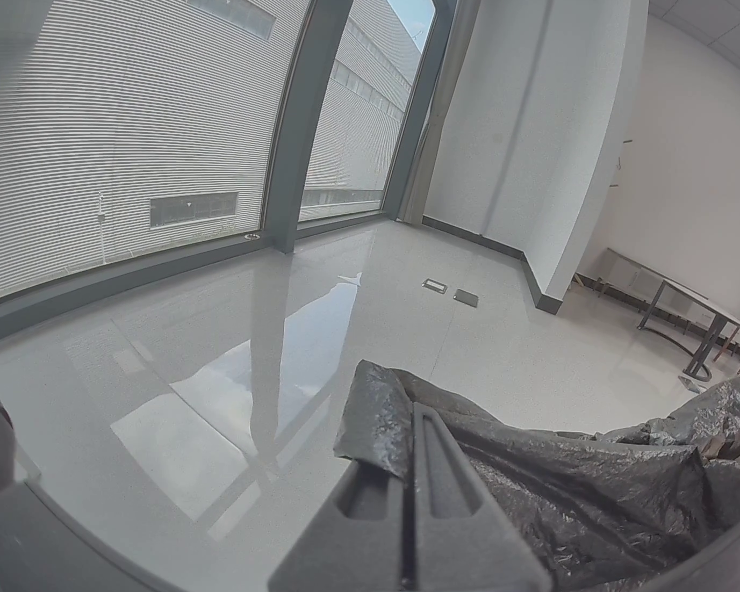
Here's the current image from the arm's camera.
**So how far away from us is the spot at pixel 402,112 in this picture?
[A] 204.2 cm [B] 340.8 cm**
[A]

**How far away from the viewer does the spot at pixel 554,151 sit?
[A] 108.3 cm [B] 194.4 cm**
[B]

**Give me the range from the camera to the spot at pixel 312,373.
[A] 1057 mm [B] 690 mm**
[B]

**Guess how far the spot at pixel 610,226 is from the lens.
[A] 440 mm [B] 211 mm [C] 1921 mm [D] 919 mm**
[C]

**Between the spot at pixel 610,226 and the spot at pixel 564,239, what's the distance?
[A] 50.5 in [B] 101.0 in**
[A]

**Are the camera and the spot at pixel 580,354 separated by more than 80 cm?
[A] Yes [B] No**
[A]

